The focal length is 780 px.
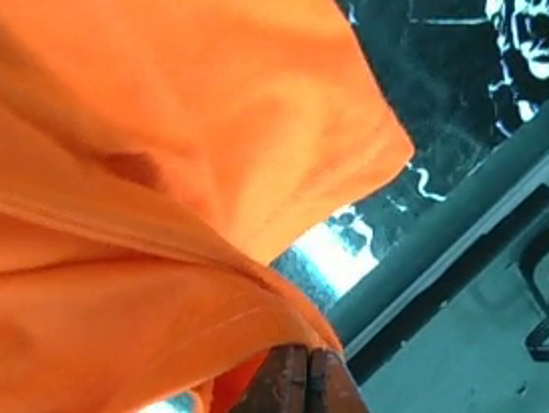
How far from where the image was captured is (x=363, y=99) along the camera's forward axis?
0.788ft

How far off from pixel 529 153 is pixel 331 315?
0.350 ft

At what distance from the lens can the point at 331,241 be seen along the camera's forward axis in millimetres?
280

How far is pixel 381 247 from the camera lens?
292 millimetres

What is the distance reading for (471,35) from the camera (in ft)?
0.877

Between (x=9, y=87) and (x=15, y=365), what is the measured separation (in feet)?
0.262

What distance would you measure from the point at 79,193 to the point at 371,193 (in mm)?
117

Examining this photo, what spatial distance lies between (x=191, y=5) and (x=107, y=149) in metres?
0.045

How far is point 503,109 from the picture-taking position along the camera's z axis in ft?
0.948

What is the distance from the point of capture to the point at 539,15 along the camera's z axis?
27.7 centimetres

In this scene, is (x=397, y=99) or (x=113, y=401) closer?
(x=113, y=401)

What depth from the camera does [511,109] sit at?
29.0cm

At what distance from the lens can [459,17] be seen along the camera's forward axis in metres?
0.262

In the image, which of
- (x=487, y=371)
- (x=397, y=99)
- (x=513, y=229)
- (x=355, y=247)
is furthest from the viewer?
(x=487, y=371)

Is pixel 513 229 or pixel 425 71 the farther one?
pixel 513 229

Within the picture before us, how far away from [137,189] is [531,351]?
0.652ft

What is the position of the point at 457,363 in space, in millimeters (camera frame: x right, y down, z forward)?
(81, 70, 338)

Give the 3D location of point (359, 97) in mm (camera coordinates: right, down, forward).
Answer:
(26, -33, 239)

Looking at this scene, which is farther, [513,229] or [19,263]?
[513,229]

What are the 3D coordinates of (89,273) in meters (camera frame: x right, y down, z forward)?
(-0.048, 0.018, 0.206)

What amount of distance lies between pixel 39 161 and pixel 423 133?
13.8cm

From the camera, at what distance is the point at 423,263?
0.318 m

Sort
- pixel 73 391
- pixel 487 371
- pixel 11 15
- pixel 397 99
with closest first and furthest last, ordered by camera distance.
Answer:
pixel 11 15
pixel 73 391
pixel 397 99
pixel 487 371
